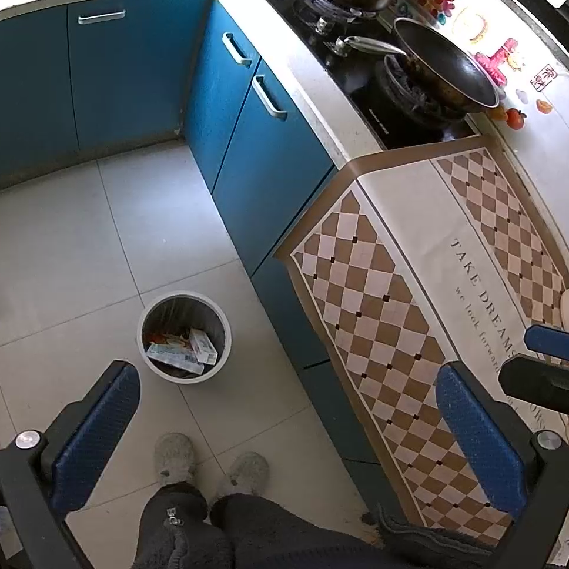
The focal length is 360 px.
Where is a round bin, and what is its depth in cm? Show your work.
Location: (176, 311)
Endpoints: (184, 291), (184, 384)
Size in pixels = 384 - 291 = 93 px
True size ≈ 24.9 cm
Distance from the camera = focal length * true size / size in pixels = 360 * 24.9 / 93 = 96.4 cm
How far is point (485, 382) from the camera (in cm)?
50.8
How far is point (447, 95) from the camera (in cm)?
63.6
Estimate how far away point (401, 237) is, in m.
0.564
